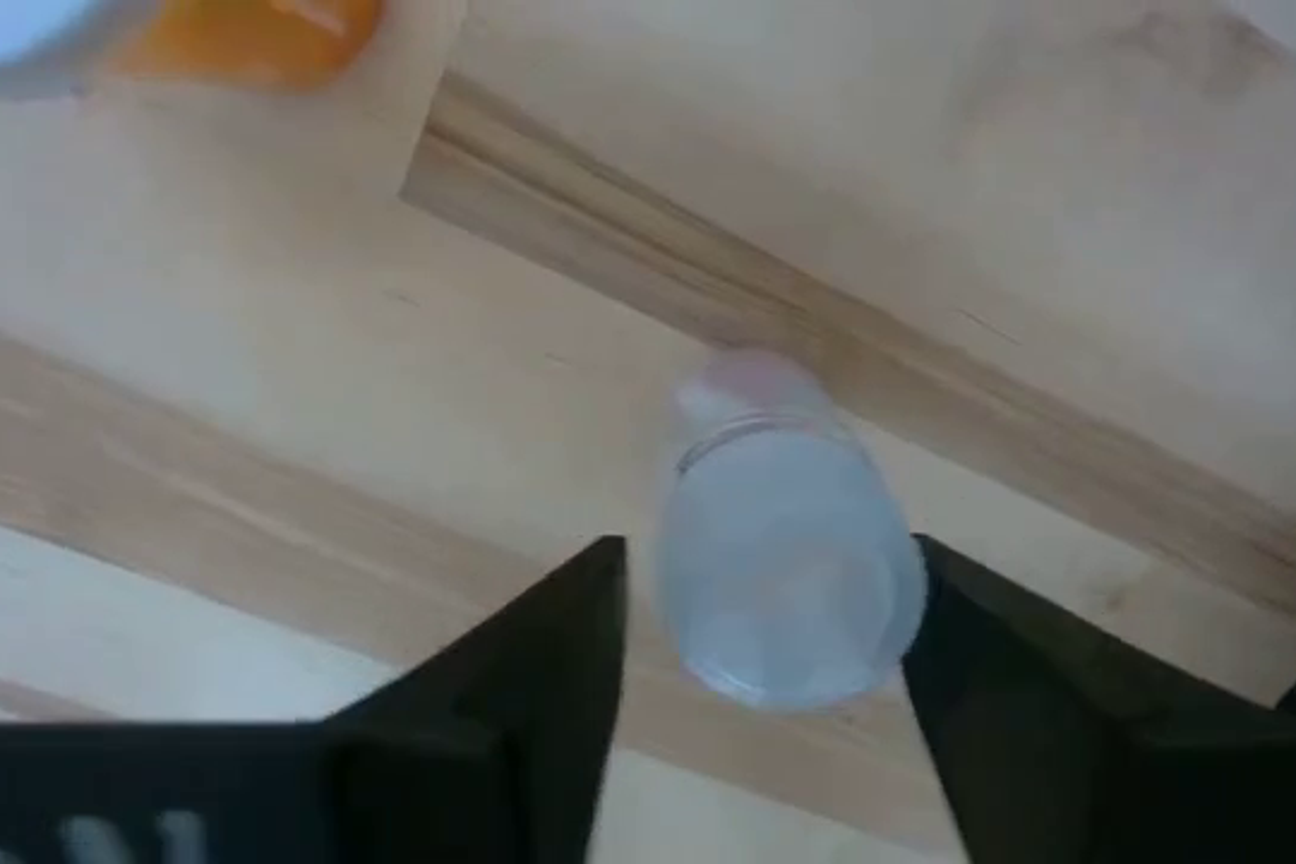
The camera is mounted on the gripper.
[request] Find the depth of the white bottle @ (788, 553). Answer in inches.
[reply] 3.9 inches
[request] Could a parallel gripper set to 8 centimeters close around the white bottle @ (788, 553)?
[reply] Yes
